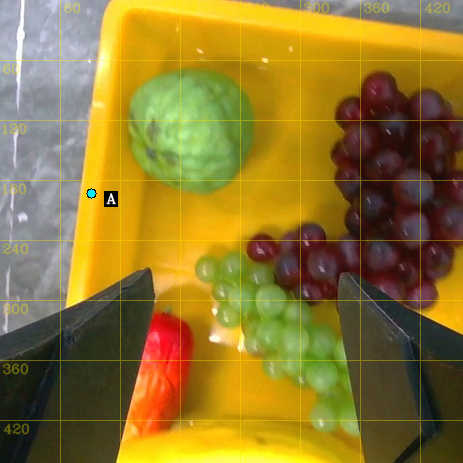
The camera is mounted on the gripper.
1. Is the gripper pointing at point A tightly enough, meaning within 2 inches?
No.
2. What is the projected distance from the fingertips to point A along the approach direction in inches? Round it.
Around 3 inches.
